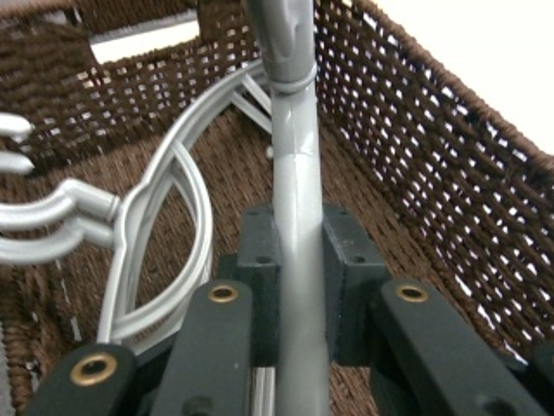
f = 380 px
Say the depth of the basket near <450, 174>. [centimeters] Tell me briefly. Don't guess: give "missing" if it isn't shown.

23.3cm from the camera.

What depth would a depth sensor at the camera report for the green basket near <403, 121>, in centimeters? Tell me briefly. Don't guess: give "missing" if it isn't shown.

missing

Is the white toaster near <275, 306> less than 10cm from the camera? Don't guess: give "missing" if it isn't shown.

missing

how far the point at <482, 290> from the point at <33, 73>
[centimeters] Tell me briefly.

Straight line: 32.9cm.

